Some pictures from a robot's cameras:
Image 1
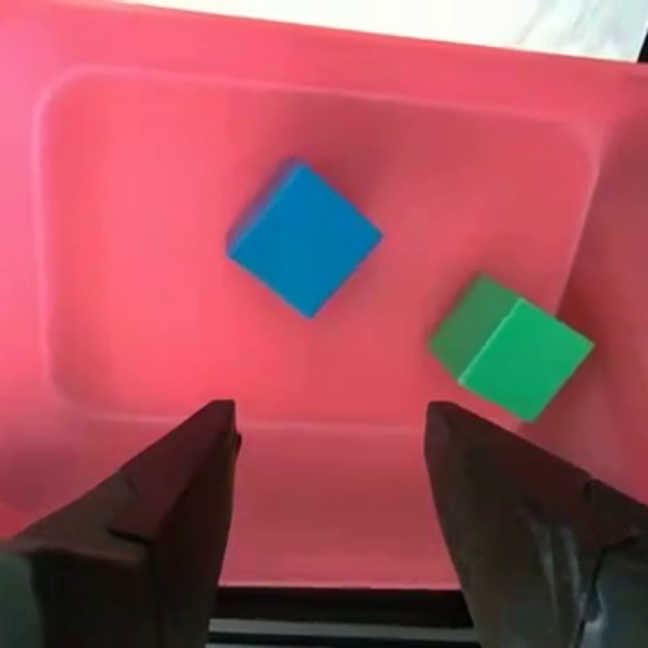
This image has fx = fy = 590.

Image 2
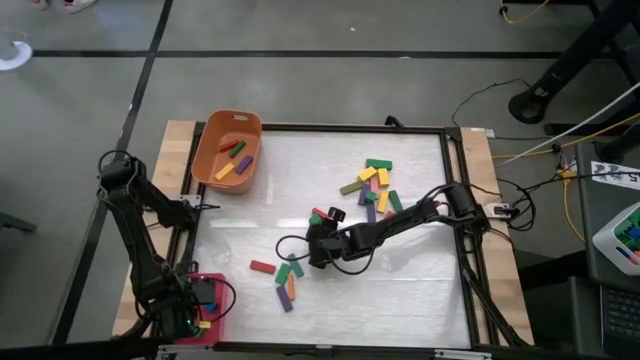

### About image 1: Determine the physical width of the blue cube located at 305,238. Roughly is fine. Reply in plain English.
Width-wise, the blue cube located at 305,238 comes in at 32 mm.

